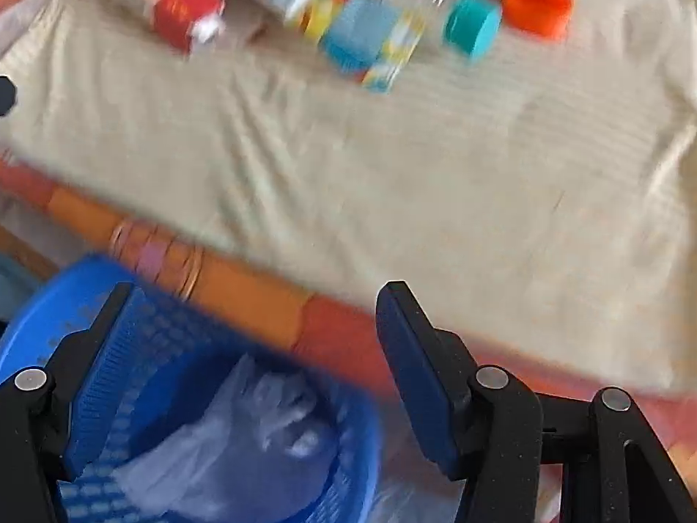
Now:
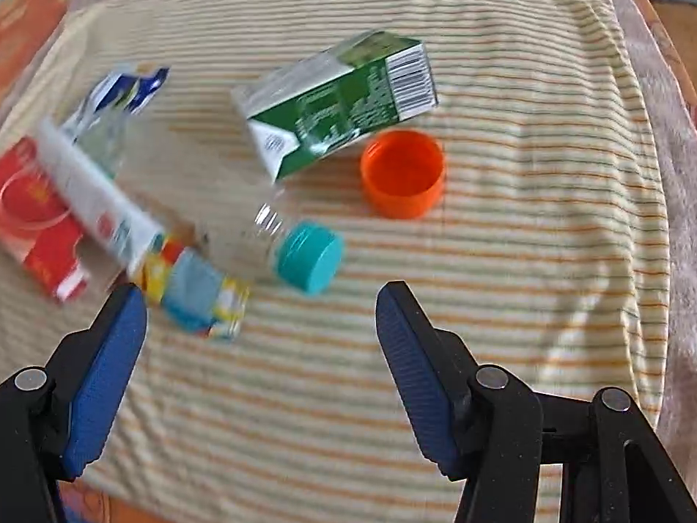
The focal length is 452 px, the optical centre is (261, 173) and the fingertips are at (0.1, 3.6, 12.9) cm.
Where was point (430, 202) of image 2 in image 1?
[560, 29]
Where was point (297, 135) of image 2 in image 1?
out of view
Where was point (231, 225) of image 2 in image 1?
out of view
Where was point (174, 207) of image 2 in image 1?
out of view
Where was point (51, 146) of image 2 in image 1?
out of view
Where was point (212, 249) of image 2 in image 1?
out of view
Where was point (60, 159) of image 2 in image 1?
out of view
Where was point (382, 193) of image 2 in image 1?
[522, 10]
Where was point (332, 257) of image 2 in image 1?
[491, 29]
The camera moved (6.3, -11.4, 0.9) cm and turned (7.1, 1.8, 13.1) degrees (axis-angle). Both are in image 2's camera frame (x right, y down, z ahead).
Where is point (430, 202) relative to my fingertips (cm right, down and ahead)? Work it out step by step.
Match in image 1: (560, 29)
Lens distortion: too large to triangulate
Depth by eye ≈ 23.1 cm
Right of the camera ≈ 9.1 cm
Down from the camera ≈ 1.6 cm
From the fingertips = (right, down, depth) - fingertips = (9.1, 1.6, 23.1) - (0.1, 3.6, 12.9) = (9.0, -2.0, 10.2) cm
Between the fingers? no
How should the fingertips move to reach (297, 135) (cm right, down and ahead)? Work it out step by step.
Match in image 1: out of view, so can't triangulate
Depth by eye ≈ 23.5 cm
Right of the camera = (x - centre x) * depth / focal length = (297 - 261) * 23.5 / 452 = 1.9 cm
Down from the camera = (y - centre y) * depth / focal length = (135 - 173) * 23.5 / 452 = -2.0 cm
From the fingertips = (right, down, depth) - fingertips = (1.9, -2.0, 23.5) - (0.1, 3.6, 12.9) = (1.8, -5.6, 10.6) cm
Between the fingers? no
